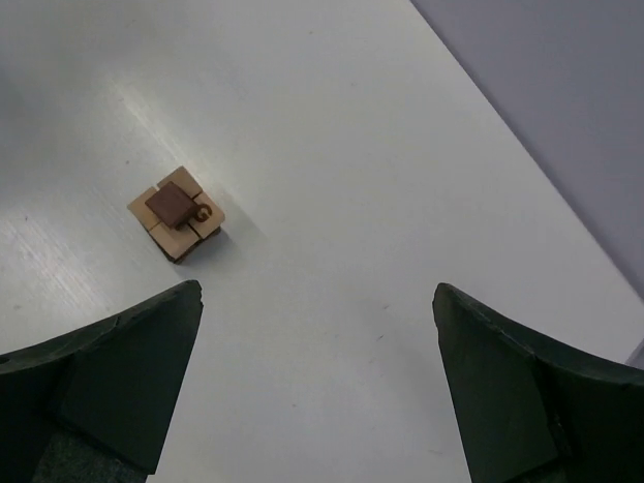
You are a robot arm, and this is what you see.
Query: Tell me the distance from the viewpoint to the point at [166, 228]. I need it in centimeters. No need to be exact.
Result: 37 centimetres
Query: Estimate the distance from the camera to the point at [163, 469]. I need it in centimeters. No need to be exact.
Result: 41 centimetres
Query: I need to know: is the point at [87, 469] nearer the camera than the point at [129, 127] is?
Result: Yes
Query: Estimate the distance from the camera to the point at [243, 189]. I need it in centimeters. No need to be exact.
Result: 46 centimetres
Query: Work out how far the point at [516, 330] is from the camera's viewpoint. I need it in centimeters. No need to be exact.
Result: 10 centimetres
